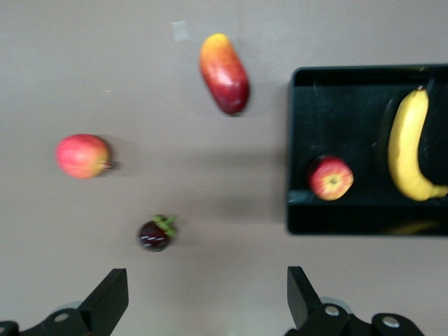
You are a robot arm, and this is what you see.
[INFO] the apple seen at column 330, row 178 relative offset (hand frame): Right by 17.1 cm, up by 2.9 cm and forward by 25.8 cm
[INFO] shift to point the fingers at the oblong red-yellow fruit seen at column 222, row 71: Right by 0.5 cm and up by 18.7 cm
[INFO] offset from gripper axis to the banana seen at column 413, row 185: Right by 31.7 cm and up by 1.5 cm
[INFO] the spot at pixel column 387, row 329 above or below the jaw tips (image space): Below
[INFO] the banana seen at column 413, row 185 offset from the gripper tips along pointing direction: 28.0 cm
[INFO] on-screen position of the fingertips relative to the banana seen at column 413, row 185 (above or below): Below
